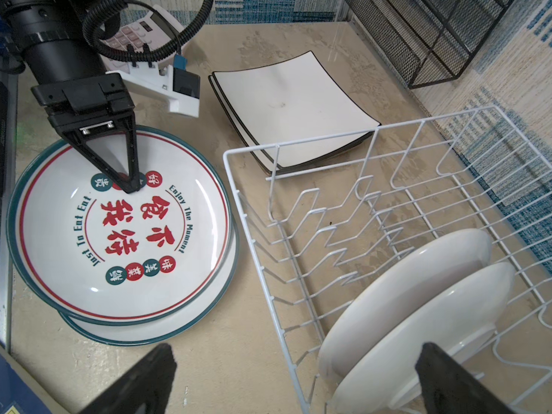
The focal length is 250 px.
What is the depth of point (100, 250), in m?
0.277
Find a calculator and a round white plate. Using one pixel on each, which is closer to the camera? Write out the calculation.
Calculator: pixel (152, 32), depth ~ 46.9 cm
Round white plate: pixel (446, 260), depth ~ 18.1 cm
Comparison: 18.1 < 46.9
Closer: round white plate
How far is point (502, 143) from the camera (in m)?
0.476
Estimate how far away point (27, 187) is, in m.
0.249
